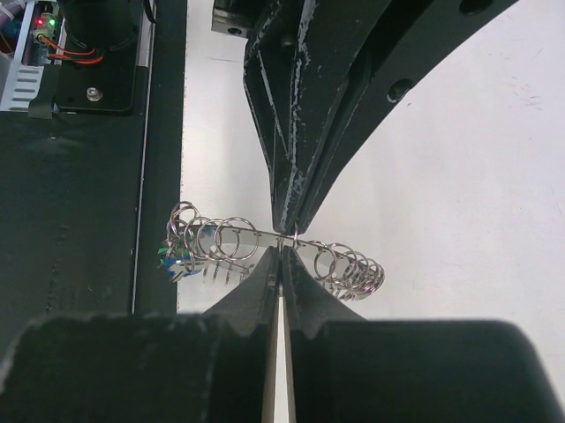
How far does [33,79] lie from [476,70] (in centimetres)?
53.7

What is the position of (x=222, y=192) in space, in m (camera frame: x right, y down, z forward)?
(-0.060, -0.023, 0.336)

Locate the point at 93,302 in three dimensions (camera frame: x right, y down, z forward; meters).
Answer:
(-0.154, 0.070, 0.276)

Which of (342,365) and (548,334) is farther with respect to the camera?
(548,334)

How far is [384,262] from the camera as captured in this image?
34.3 cm

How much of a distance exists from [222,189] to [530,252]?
1.134 ft

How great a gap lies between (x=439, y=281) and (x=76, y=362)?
0.37 meters

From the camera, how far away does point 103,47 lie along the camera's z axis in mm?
352

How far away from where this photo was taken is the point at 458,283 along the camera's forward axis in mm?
351

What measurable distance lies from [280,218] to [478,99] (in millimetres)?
426

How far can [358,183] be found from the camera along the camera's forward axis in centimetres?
37.0

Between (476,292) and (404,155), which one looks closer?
(476,292)

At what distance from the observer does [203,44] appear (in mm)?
398

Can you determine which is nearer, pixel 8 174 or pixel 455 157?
pixel 8 174

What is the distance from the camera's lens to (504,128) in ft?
1.46

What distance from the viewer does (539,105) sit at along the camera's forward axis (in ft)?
1.55

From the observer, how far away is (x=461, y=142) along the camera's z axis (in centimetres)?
42.1

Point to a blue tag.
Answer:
(173,262)
